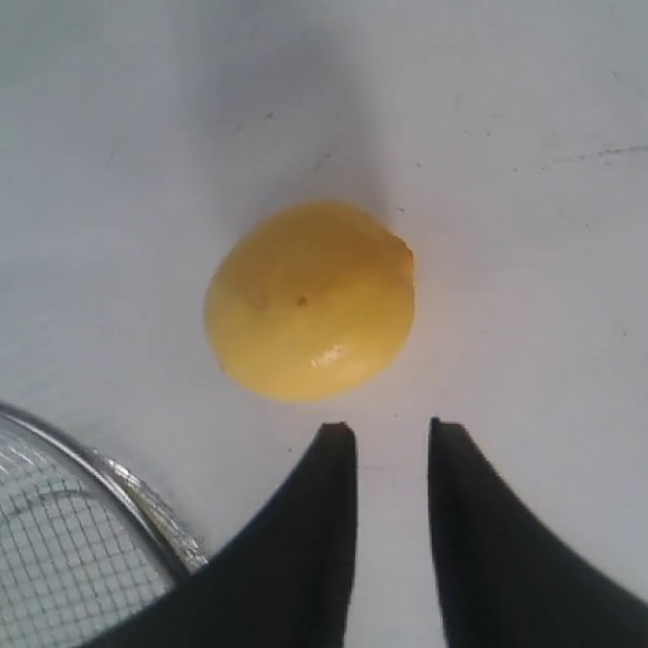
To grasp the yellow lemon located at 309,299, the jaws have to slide left.
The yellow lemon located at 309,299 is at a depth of six inches.
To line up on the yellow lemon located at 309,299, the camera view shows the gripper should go up.
